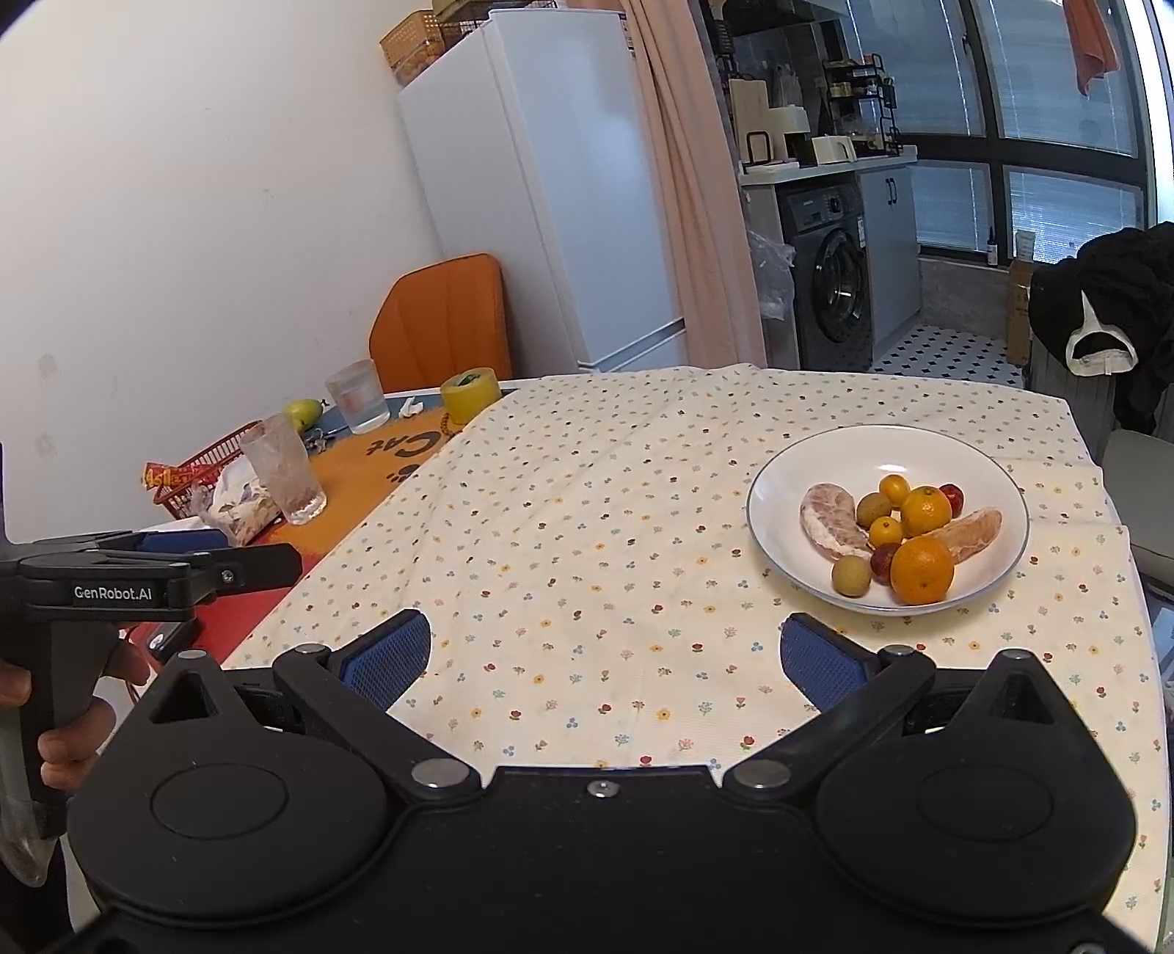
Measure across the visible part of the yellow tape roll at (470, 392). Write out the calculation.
True span ~ 7.9 cm
Edges: (445, 405), (498, 384)
Span in the image = sqrt((498 - 445)**2 + (405 - 384)**2) = 57 px
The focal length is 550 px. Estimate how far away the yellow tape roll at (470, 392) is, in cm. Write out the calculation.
Distance from the camera = focal length * true span / span in the image = 550 * 7.9 / 57 = 76.2 cm
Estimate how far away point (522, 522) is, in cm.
49.5
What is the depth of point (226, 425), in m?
1.153
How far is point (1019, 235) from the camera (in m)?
1.821
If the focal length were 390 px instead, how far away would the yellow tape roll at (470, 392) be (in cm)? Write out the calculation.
Distance from the camera = focal length * true span / span in the image = 390 * 7.9 / 57 = 54.1 cm
